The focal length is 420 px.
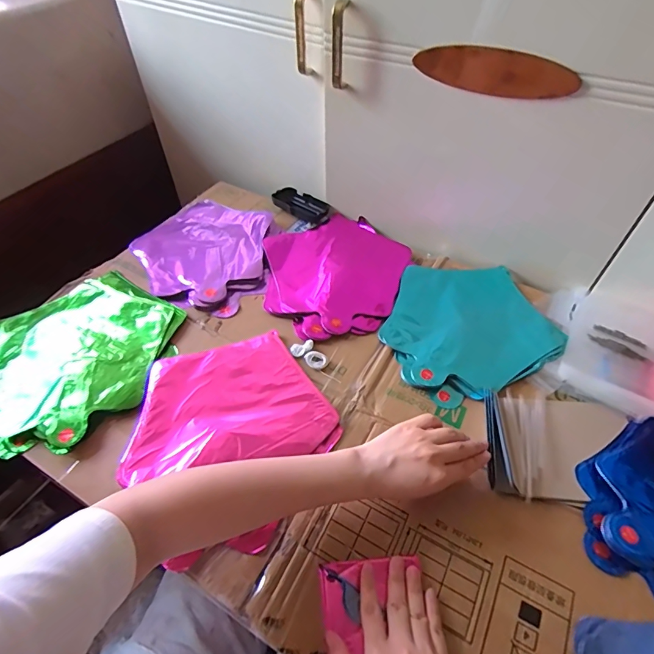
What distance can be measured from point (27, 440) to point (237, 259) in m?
0.375

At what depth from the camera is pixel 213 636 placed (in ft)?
1.784

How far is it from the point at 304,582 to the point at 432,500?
0.157m

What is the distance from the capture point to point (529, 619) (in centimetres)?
38.7

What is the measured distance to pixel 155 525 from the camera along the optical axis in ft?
1.102

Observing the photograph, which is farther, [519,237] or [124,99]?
[124,99]

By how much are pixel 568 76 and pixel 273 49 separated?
718mm

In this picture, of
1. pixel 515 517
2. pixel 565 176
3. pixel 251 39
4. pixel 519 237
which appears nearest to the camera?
pixel 515 517

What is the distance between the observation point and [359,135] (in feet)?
2.215

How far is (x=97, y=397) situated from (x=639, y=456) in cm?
64.6

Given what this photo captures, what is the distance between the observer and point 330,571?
40.7 centimetres

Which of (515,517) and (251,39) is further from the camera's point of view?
(251,39)

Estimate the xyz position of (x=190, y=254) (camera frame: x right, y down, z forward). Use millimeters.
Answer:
(-231, -123, 706)

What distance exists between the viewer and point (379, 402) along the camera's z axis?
0.525 meters

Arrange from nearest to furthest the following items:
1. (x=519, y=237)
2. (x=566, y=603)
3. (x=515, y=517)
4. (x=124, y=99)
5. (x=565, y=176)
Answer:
(x=566, y=603), (x=515, y=517), (x=565, y=176), (x=519, y=237), (x=124, y=99)

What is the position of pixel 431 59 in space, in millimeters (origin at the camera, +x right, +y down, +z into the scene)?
(131, -337, 525)

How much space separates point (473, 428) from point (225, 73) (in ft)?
3.243

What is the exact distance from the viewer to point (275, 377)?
538 millimetres

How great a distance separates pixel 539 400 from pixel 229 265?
19.38 inches

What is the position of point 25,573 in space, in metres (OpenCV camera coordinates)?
(-0.188, 0.153, 0.259)

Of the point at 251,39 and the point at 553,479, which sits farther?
the point at 251,39

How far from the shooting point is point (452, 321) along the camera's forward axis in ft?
1.972

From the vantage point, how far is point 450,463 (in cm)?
42.2
